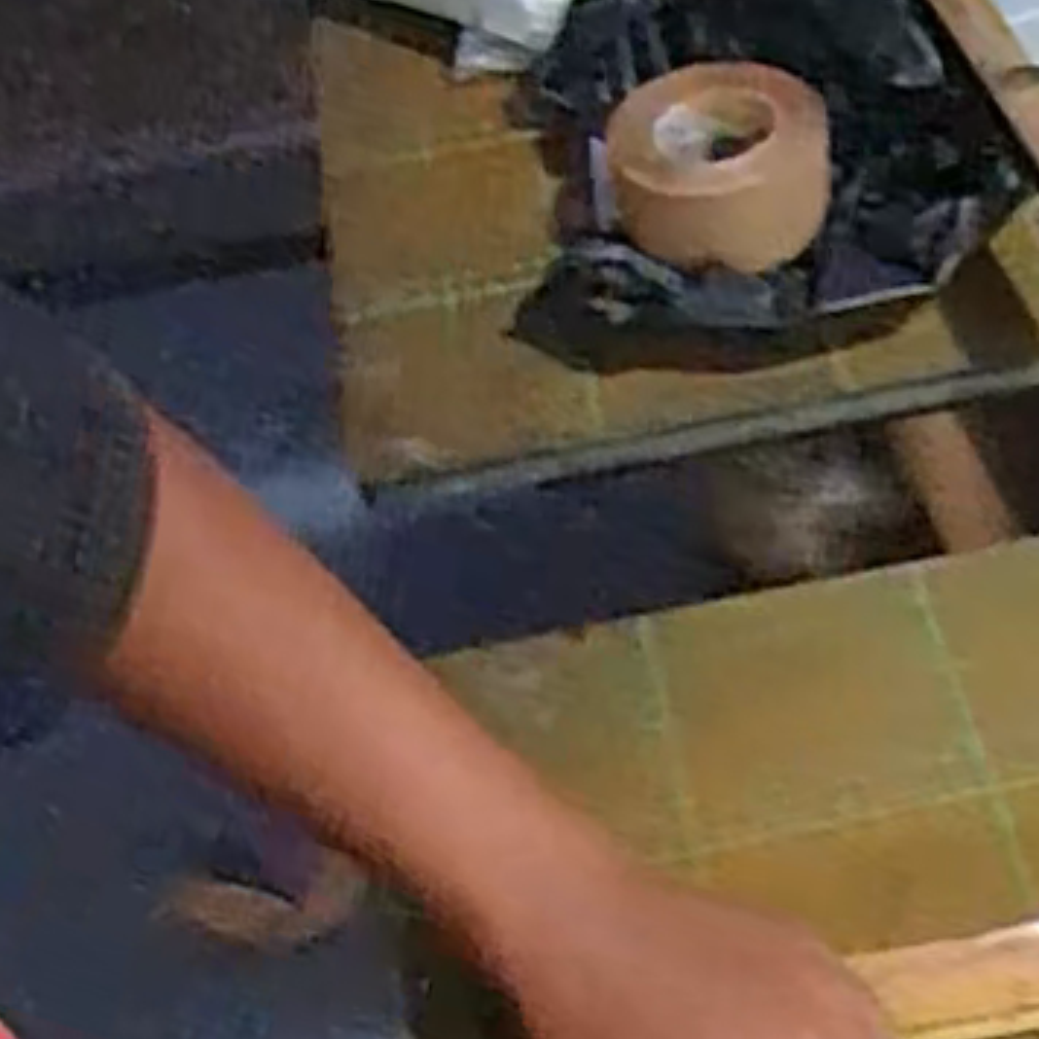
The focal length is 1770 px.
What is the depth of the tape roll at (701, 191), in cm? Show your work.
Endpoints: (605, 168), (832, 168)
Real size ≈ 9.8 cm
Size in pixels = 832 − 605 = 227 px
Depth = focal length × real size / size in pixels = 1770 × 9.8 / 227 = 76.4 cm
